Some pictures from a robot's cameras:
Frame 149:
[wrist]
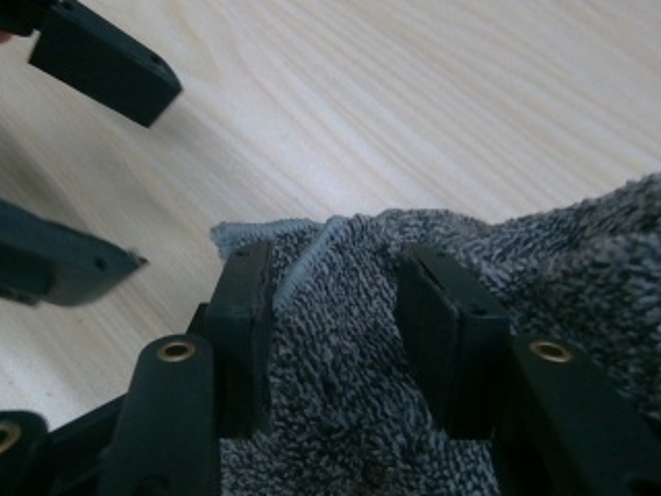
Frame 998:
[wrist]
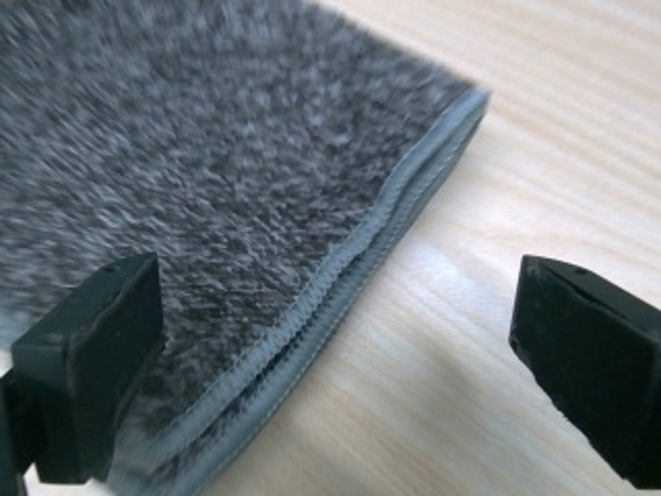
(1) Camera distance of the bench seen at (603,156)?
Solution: Approx. 15.2 cm.
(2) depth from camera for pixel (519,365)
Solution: Approx. 12.2 cm.
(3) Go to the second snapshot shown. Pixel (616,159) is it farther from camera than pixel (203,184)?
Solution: Yes.
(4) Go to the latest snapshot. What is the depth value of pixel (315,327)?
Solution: Approx. 9.0 cm.
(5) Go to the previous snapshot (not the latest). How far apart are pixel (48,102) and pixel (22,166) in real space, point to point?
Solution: Approx. 3.1 cm.
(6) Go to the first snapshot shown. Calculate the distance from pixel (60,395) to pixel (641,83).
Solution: Approx. 29.7 cm.
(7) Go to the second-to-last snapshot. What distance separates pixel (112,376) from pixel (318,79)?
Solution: Approx. 15.0 cm.
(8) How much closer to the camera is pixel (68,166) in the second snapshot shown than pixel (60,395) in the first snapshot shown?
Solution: 3.6 cm.
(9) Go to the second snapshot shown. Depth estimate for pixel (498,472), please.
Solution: Approx. 11.1 cm.
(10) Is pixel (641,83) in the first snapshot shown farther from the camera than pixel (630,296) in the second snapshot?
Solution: Yes.
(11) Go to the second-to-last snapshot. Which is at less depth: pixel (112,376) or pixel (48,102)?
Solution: Pixel (112,376).
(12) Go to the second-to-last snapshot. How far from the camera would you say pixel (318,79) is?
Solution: Approx. 20.5 cm.
